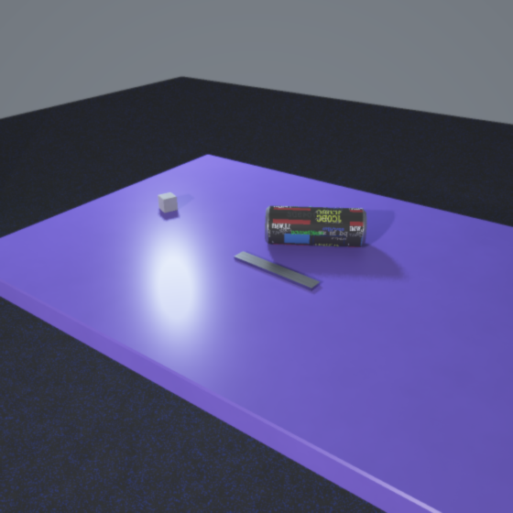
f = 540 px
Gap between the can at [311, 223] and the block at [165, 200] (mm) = 165
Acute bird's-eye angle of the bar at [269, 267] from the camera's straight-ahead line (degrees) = 50
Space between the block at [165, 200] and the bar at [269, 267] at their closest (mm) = 180
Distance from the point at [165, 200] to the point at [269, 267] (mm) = 238
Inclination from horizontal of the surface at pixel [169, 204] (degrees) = 90
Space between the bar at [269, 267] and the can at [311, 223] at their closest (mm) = 31
